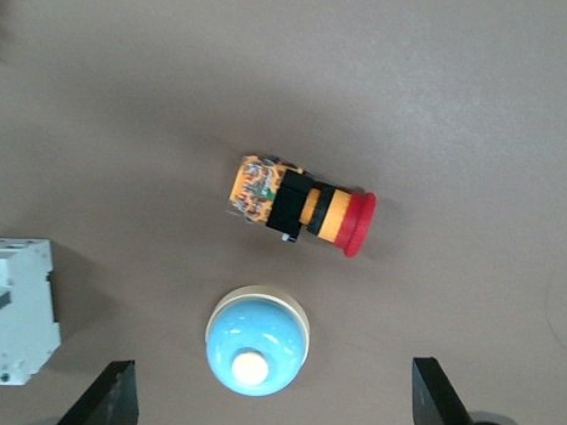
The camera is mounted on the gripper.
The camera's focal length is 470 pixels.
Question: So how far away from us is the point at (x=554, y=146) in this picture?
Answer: 10 inches

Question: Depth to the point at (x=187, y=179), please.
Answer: 11 inches

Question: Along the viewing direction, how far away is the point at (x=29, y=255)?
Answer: 11 inches

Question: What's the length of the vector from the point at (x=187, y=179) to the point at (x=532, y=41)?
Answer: 8 inches

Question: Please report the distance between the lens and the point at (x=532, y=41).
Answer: 10 inches

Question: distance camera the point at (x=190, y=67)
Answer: 11 inches

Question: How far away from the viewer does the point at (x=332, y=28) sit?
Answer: 10 inches

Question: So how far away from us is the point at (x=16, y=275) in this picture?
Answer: 11 inches

